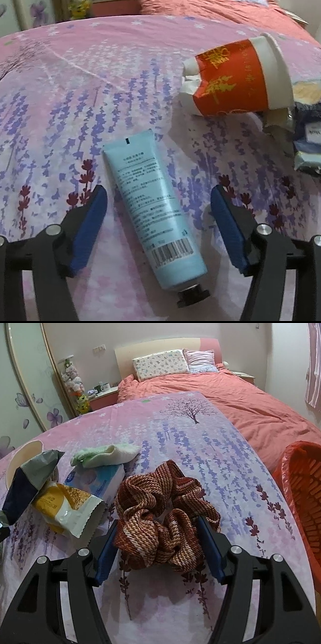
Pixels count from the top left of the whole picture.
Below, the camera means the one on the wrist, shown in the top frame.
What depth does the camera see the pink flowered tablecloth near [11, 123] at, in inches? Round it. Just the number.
6
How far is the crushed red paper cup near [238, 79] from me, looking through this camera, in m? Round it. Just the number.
0.12
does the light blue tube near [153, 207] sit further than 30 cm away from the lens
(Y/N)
N
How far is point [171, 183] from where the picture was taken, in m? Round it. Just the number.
0.13
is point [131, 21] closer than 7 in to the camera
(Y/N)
N
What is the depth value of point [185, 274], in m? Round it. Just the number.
0.09
